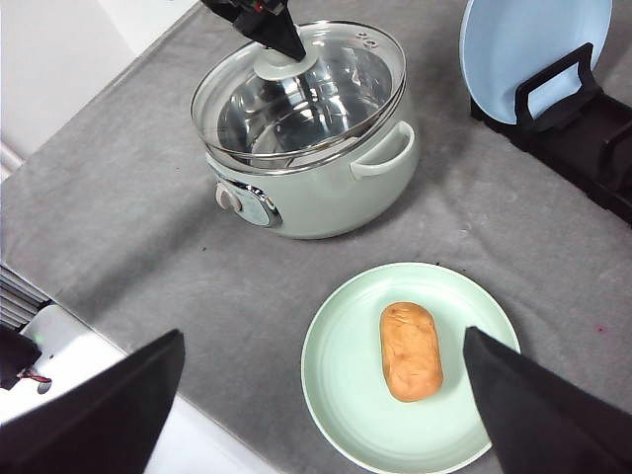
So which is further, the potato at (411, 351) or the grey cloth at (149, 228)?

grey cloth

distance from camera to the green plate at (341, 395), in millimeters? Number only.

425

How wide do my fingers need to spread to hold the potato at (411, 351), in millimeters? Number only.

49

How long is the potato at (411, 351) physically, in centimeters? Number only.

9.0

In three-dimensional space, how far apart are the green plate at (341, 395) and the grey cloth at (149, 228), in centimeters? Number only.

37.3

